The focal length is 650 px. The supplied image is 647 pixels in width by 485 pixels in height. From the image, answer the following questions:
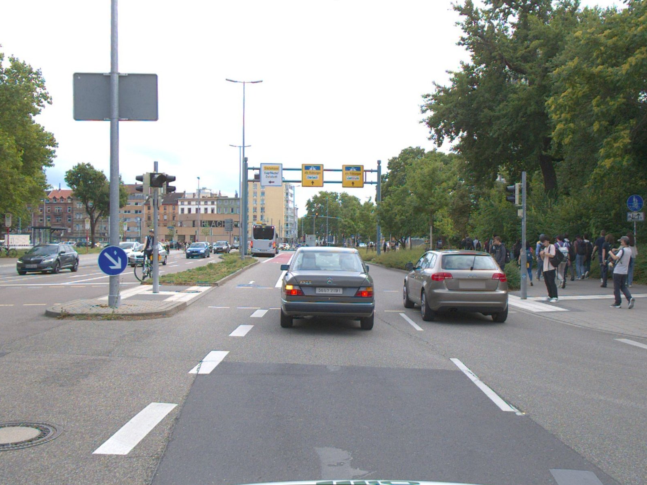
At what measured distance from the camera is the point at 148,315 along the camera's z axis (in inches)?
496

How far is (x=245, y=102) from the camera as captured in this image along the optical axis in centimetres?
4641

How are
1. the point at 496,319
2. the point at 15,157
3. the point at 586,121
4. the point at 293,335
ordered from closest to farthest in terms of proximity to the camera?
the point at 293,335 → the point at 496,319 → the point at 586,121 → the point at 15,157

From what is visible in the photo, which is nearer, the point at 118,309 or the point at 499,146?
the point at 118,309

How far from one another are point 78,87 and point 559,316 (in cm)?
1134

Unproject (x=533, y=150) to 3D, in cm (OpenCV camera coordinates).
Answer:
(1294, -540, 3997)

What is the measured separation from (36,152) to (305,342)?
138ft

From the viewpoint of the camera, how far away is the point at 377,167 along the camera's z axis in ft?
173

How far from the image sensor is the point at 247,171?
51540 mm

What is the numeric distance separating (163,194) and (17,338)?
29.6 ft

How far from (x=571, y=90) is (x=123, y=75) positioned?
58.8ft

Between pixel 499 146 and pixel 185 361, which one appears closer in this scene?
pixel 185 361

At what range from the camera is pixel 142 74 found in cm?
1385

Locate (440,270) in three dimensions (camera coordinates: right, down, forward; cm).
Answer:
(231, 54, 1288)

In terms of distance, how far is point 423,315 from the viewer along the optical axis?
46.7 feet

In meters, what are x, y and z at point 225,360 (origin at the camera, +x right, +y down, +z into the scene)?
(-1.26, 1.44, 8.36)

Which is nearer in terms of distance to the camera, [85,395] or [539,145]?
[85,395]

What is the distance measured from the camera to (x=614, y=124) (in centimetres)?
2849

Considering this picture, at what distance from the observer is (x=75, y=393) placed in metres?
6.35

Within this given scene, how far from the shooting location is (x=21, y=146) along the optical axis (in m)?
47.5

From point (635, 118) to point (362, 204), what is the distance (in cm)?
3324

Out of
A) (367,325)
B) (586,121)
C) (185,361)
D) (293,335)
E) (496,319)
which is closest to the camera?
(185,361)

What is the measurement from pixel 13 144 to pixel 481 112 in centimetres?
3015
